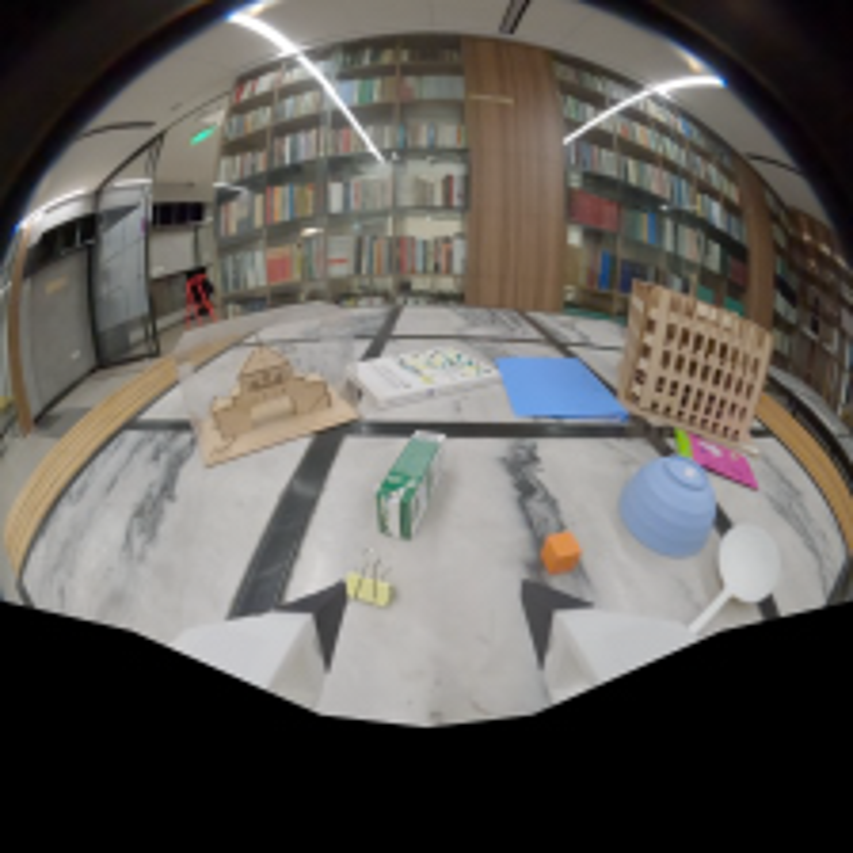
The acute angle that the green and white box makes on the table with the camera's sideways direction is 73 degrees.
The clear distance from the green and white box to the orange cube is 13 centimeters.
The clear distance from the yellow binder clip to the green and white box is 3 centimeters.
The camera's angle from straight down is 60 degrees.
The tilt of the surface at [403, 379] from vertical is 87 degrees.
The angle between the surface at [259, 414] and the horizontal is 90 degrees.
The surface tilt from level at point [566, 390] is 2 degrees.
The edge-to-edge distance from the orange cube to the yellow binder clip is 15 centimeters.
